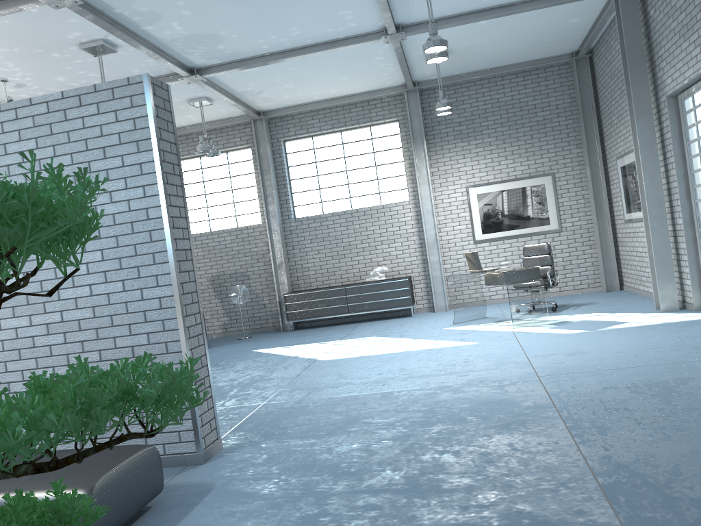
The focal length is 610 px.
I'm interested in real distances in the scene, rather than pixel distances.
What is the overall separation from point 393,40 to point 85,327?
18.4 ft

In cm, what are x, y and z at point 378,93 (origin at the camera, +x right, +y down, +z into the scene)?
(50, -297, 1065)

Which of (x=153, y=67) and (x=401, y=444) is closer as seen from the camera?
(x=401, y=444)

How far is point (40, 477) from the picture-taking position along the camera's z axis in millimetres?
2884

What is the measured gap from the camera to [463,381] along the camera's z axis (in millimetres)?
5111

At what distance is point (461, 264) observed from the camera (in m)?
10.7

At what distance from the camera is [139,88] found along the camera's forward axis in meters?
3.84

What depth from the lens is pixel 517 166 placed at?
412 inches

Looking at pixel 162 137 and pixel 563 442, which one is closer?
pixel 563 442

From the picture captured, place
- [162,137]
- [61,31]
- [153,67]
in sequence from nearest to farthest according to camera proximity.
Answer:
[162,137] < [61,31] < [153,67]

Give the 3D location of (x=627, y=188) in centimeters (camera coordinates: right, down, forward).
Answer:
(409, -110, 897)

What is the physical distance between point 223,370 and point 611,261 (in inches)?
259

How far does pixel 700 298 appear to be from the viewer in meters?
6.97

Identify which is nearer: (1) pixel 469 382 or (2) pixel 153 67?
(1) pixel 469 382

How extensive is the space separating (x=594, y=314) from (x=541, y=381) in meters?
3.45

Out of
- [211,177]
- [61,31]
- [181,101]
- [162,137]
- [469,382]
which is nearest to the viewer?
[162,137]

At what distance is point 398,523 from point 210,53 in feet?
22.0

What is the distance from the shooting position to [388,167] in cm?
1108

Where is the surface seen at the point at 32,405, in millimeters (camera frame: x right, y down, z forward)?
(-266, 119, 508)

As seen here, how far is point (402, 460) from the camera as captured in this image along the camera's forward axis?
341 cm

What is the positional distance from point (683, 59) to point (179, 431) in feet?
20.0

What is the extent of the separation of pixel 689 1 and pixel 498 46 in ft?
11.2

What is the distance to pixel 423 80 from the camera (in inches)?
412
